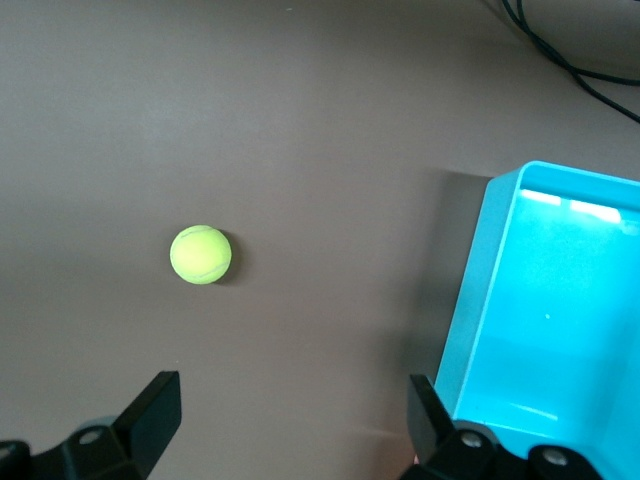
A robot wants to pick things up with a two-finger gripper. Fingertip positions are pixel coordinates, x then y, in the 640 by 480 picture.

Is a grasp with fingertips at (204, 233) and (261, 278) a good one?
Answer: No

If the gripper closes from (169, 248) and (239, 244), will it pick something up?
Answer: Yes

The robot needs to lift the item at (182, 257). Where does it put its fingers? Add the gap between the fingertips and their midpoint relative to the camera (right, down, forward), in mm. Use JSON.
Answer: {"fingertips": [[188, 218], [219, 287]], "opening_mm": 87, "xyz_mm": [-135, 14, 443]}

